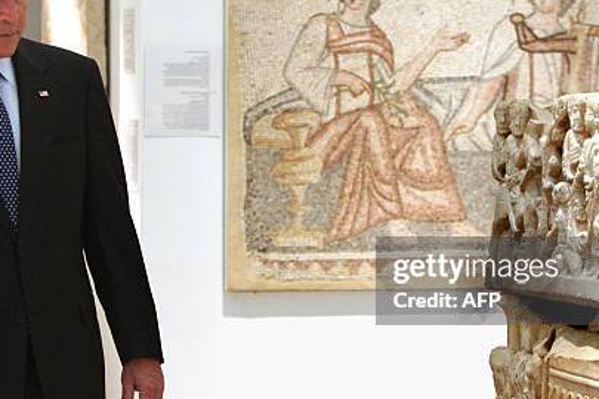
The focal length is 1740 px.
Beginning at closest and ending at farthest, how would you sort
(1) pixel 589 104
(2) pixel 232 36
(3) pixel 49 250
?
(3) pixel 49 250
(1) pixel 589 104
(2) pixel 232 36

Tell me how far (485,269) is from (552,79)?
157cm

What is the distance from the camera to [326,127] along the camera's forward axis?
732 cm

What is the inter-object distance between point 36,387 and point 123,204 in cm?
50

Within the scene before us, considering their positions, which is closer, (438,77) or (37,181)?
(37,181)

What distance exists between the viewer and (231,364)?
7.31 metres

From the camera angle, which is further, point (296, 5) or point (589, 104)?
point (296, 5)

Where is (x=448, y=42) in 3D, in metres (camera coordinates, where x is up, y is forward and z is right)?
(0.67, 7.43, 0.64)

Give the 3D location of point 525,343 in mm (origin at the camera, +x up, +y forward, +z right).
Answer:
(-501, 6047, 787)

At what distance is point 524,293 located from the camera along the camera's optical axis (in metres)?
5.90

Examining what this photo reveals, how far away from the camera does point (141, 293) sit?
13.6ft

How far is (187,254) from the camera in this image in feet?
23.8

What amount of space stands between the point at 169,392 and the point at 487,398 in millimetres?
1384

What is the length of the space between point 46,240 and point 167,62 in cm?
323

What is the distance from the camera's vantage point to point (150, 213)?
720 centimetres

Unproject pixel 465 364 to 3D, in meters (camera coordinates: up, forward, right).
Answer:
(-0.71, 7.48, 0.71)

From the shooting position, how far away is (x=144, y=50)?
7148 millimetres

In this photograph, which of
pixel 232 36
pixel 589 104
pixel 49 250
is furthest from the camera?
pixel 232 36

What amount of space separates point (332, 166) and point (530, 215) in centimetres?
162

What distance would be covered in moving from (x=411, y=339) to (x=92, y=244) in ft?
11.4

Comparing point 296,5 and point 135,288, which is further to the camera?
point 296,5

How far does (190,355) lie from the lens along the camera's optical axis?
7.26 metres

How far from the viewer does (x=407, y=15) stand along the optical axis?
7.40 metres
